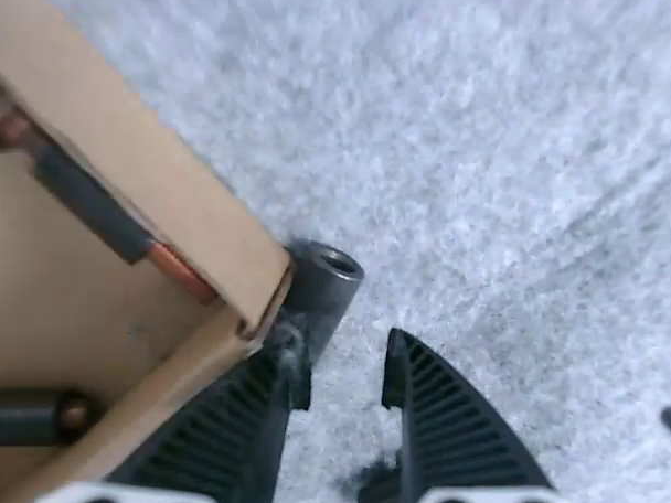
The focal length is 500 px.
what is distance of the loose sleeve located at 325,278 to the camera
[A] 24.3 in [B] 11.1 in [C] 5.1 in
C
Of the two, the point at 460,72 and the point at 561,394, which is closest to the camera?
[A] the point at 561,394 [B] the point at 460,72
B
Depth to the point at 178,134, please.
[A] 5.6 in [B] 3.6 in
A
